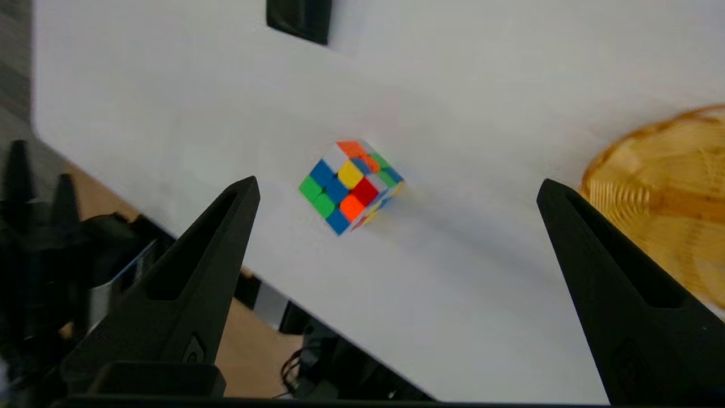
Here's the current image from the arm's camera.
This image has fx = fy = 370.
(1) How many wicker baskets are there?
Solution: Just one
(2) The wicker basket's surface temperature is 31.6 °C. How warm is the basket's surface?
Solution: The basket's surface is at 31.6 °C.
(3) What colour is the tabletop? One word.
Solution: White
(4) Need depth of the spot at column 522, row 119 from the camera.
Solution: About 31.4 centimeters.
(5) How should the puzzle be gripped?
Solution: Close the jaws gently on two opposite sides so its layers don't twist.
